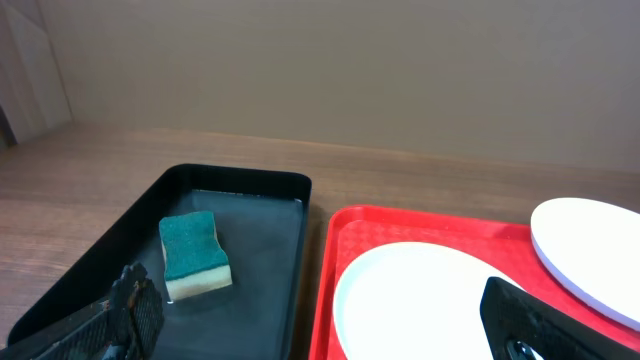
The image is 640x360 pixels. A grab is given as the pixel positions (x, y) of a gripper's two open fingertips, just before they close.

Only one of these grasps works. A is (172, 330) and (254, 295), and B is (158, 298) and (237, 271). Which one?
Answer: B

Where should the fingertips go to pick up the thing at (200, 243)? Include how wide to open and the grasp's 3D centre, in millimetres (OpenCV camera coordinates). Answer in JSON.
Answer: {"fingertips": [[154, 269], [229, 250]], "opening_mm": 71, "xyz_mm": [-127, 78, 322]}

